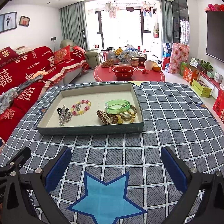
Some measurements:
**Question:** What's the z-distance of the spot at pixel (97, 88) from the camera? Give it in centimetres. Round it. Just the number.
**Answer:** 40

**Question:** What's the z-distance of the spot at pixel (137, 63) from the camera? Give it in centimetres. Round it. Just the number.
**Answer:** 104

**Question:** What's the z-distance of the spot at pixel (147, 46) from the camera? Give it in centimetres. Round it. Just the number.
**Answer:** 376

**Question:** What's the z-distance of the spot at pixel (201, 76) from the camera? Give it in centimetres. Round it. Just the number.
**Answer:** 141

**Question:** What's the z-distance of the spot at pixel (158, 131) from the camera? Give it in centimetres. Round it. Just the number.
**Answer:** 24

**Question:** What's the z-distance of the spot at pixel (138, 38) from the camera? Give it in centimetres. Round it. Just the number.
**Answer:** 360

